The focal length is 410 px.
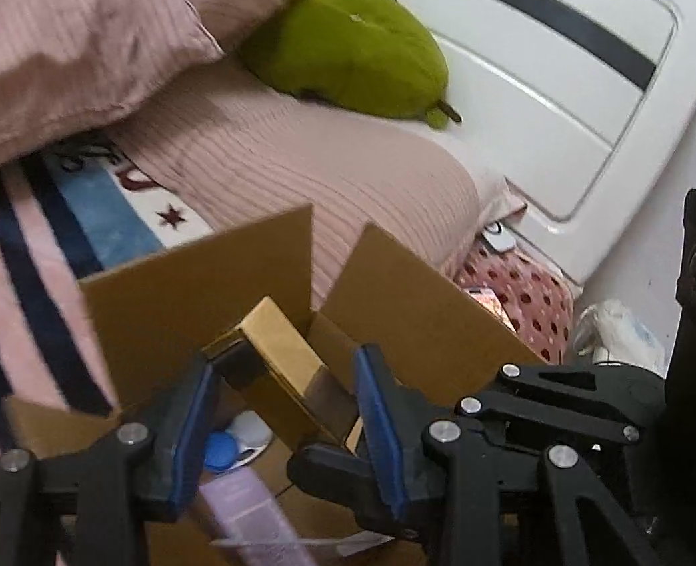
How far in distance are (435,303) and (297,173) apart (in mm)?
261

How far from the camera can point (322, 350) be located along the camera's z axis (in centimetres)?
25.8

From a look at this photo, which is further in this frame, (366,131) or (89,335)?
(366,131)

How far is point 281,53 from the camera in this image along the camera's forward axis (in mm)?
531

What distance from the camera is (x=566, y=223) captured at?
0.599 metres

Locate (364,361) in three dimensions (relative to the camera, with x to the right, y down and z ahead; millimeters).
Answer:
(5, 21, 109)

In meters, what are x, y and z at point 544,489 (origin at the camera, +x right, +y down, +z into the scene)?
(0.041, 0.041, 0.068)

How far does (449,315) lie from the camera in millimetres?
208

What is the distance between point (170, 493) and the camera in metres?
0.063

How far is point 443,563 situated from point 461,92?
0.701 m

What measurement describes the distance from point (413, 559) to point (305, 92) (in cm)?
60.2

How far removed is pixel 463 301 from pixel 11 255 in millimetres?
391

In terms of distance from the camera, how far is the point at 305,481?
104mm

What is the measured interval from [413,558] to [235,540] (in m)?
0.107

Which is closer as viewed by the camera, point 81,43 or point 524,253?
point 81,43

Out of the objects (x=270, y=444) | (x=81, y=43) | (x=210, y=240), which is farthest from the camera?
(x=81, y=43)

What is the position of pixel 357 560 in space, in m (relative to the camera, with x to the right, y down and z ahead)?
(0.014, 0.194, 0.239)

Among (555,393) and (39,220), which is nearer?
(555,393)

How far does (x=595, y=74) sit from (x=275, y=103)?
50.8 centimetres

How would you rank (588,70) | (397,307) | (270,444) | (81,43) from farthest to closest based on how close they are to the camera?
1. (588,70)
2. (81,43)
3. (270,444)
4. (397,307)

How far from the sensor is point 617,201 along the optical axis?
54.0cm

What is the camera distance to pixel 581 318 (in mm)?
634

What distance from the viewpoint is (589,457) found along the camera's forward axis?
111 mm
